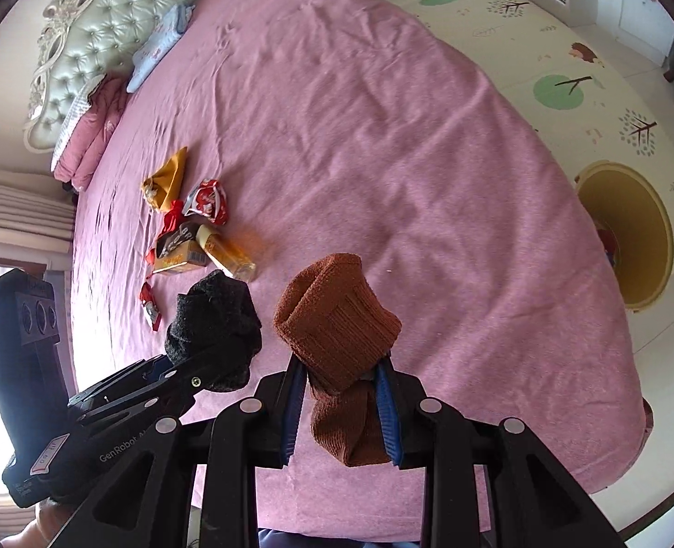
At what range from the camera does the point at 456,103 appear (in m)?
0.245

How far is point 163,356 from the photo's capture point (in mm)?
159

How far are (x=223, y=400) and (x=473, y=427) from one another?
0.373 m

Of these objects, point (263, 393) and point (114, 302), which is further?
point (114, 302)

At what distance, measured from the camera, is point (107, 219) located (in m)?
0.750

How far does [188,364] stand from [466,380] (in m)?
0.202

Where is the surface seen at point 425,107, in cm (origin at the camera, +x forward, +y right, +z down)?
(26.3, 9.7, -18.4)

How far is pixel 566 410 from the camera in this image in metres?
0.156

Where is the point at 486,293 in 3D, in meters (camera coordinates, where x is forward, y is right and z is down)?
(0.214, 0.125, 0.015)

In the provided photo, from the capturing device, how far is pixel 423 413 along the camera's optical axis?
0.237ft

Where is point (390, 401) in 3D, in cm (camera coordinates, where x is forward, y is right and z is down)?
(8.2, 1.7, 4.0)

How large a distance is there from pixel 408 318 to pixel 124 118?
1.561 m

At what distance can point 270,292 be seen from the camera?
12.61 inches

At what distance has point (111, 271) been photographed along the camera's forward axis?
654mm

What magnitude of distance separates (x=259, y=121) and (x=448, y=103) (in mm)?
273

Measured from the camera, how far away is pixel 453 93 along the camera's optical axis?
0.815 feet

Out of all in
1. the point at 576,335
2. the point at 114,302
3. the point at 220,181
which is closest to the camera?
the point at 576,335

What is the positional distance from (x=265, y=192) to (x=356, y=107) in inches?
6.18

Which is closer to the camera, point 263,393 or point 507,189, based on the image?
point 263,393

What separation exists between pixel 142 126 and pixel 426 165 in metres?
0.974

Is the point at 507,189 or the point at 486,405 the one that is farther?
the point at 507,189

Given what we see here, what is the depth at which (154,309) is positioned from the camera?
1.470ft

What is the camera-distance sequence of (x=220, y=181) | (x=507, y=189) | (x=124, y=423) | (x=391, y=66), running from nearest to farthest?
(x=124, y=423), (x=507, y=189), (x=391, y=66), (x=220, y=181)
